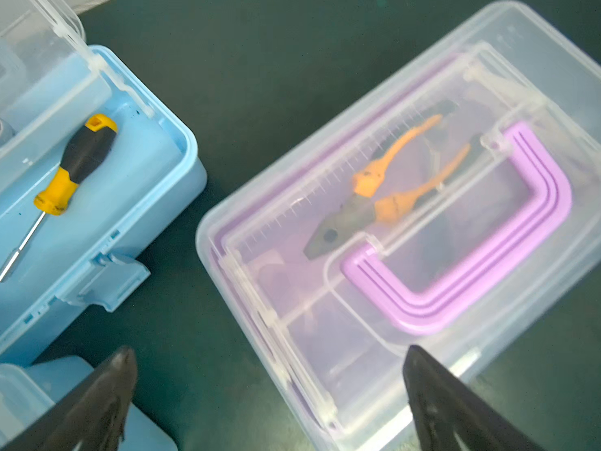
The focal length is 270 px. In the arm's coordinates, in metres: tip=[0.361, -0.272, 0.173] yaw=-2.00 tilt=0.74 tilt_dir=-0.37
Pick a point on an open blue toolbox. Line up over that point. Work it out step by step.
Open blue toolbox: at (144, 218)
Going straight down, the gripper lands at: (280, 319)
Offset right in the image ≈ -0.107 m
Offset up in the image ≈ 0.076 m
Image right, in the arm's axes = (cos(yaw), sin(yaw)) = (cos(-2.00), sin(-2.00)) = (-0.416, -0.909)
Image up, in the arm's axes = (-sin(yaw), cos(yaw)) = (0.909, -0.416)
Move = offset right × image right + offset up × image up = -0.107 × (-0.416, -0.909) + 0.076 × (0.909, -0.416) = (0.114, 0.066) m
New position = tip + move = (0.361, -0.272) + (0.114, 0.066) = (0.475, -0.206) m
Length of the move = √(0.114² + 0.066²) = 0.132 m
Lined up before moving (within 0.02 m)? 0.132 ≥ 0.02, so no
